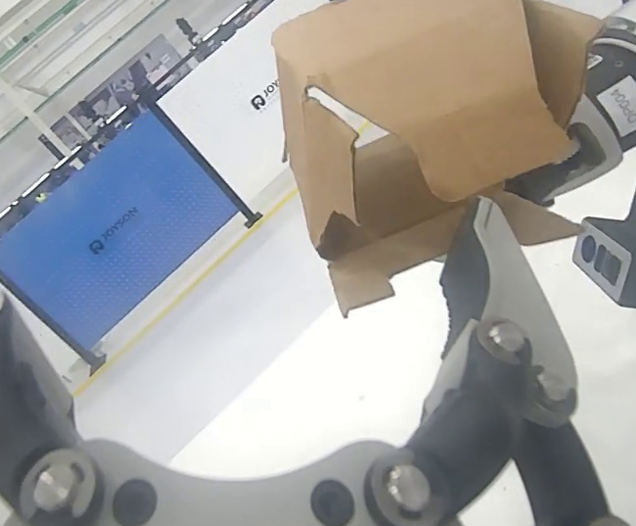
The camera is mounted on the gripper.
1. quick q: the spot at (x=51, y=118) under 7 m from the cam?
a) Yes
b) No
a
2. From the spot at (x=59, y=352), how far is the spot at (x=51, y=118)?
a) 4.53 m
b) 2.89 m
b
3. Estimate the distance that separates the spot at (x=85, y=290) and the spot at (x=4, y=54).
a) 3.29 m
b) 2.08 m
a
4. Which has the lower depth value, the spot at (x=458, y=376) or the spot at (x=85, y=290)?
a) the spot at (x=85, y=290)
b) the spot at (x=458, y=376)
b
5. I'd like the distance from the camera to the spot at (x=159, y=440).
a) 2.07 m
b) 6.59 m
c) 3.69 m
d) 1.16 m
a
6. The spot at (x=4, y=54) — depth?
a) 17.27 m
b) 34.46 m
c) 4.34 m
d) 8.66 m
c
